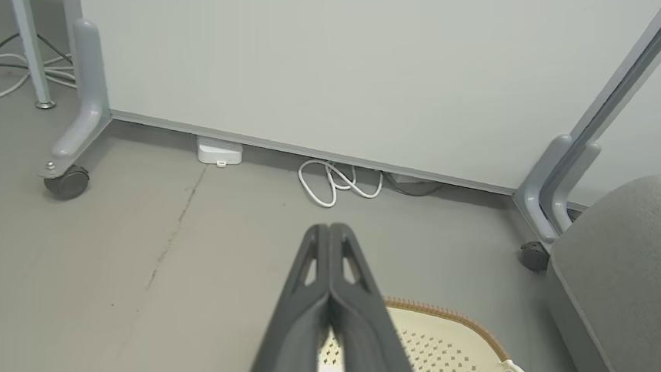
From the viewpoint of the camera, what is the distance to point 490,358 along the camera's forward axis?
17.27 inches

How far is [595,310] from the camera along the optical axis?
537 millimetres

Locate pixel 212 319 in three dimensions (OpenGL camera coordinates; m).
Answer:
(-0.172, -0.197, -0.549)

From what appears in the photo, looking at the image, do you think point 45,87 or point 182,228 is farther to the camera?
point 45,87

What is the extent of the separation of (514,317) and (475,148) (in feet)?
1.174

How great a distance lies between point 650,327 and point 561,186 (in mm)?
485

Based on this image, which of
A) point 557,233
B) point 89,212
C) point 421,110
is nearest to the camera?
point 89,212

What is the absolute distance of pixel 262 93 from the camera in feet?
2.420

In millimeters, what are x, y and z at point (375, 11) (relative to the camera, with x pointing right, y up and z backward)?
(78, 292, -647)

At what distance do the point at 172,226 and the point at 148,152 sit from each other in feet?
0.722

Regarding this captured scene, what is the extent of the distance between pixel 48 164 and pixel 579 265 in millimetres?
882

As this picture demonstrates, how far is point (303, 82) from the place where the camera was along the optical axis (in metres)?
0.724

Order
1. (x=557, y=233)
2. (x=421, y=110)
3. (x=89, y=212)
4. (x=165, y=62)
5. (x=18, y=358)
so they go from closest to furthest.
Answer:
(x=18, y=358)
(x=89, y=212)
(x=165, y=62)
(x=421, y=110)
(x=557, y=233)

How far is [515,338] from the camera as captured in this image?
64.8cm

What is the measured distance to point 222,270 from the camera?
61.7 centimetres

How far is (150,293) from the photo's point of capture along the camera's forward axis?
0.558m

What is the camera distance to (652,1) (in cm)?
63.1

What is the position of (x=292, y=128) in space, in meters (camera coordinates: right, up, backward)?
(-0.076, 0.118, -0.786)

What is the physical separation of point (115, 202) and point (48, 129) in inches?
10.67

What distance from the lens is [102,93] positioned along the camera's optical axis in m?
0.730

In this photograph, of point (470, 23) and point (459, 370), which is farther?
point (470, 23)

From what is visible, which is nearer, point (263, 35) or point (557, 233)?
point (263, 35)

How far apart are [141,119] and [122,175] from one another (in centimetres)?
12.2
